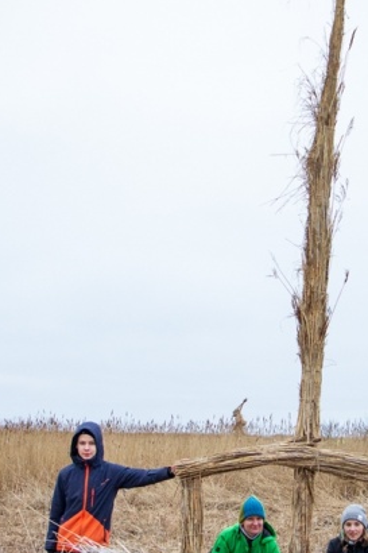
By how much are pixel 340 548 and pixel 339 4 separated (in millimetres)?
3736

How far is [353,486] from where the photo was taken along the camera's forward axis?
12177 millimetres

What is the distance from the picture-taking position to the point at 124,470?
5.33 m

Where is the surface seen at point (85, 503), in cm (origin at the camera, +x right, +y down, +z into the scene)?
(-56, 130, 519)

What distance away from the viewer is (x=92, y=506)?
5.20 meters

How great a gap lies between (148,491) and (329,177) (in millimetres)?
7222

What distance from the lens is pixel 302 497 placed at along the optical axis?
5.90 m

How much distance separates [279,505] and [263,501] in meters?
0.26

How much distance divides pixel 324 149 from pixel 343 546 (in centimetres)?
271

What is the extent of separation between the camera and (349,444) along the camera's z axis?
13761mm

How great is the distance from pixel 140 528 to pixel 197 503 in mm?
4983

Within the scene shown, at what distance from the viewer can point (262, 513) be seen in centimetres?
547

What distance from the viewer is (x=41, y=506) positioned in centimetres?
1108

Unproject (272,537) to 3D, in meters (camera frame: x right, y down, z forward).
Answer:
(0.55, 1.63, 5.61)

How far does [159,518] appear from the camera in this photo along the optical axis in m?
10.8

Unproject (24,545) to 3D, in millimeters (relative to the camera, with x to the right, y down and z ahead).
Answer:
(-1666, 2807, 9493)

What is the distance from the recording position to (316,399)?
597cm
